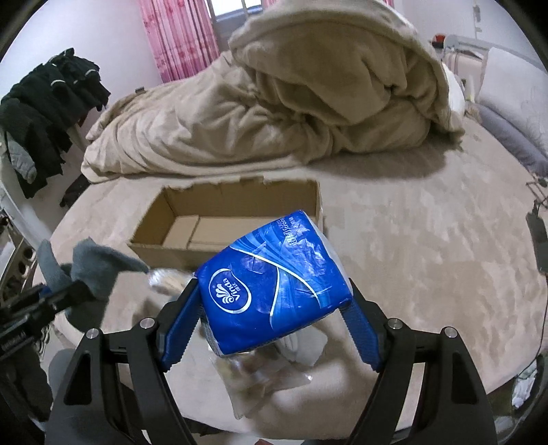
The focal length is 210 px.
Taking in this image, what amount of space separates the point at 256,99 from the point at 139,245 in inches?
14.19

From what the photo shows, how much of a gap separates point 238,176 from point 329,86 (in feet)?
0.848

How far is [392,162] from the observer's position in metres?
0.396

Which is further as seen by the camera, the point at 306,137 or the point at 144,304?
the point at 306,137

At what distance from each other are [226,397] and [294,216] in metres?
0.212

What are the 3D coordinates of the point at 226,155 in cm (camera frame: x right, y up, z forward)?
(-9.5, 14.9, 43.2)

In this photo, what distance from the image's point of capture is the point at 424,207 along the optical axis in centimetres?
29.4

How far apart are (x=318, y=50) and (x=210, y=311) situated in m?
0.335

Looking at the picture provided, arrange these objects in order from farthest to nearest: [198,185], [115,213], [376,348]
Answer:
[115,213] → [198,185] → [376,348]

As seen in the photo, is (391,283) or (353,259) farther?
(353,259)

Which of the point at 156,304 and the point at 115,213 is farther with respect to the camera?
the point at 115,213

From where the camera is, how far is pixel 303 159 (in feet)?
1.380

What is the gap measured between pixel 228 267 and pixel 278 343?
4.81 inches

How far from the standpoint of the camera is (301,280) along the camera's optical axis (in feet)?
0.311

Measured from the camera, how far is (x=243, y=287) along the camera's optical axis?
0.327ft

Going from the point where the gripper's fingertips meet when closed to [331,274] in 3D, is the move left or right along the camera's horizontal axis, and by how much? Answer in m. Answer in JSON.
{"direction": "right", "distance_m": 0.027}

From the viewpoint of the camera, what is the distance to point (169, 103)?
1.500 ft

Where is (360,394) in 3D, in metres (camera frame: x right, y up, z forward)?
(0.092, -0.174, 0.149)

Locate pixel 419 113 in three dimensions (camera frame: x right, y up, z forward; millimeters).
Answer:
(372, 278, 375)

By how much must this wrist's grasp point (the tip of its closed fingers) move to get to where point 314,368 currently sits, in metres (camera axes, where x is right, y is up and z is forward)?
(0.045, -0.114, 0.051)

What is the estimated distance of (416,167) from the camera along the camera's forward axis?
1.221ft

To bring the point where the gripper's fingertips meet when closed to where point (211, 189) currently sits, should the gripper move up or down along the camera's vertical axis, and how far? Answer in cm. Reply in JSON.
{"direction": "up", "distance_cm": 9.1}

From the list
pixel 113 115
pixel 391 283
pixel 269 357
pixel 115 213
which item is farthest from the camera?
pixel 113 115

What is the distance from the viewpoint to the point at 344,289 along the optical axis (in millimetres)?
90

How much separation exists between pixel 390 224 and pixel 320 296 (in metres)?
0.256

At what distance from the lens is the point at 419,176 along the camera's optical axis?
1.154 feet

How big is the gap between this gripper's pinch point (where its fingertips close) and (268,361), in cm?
10.5
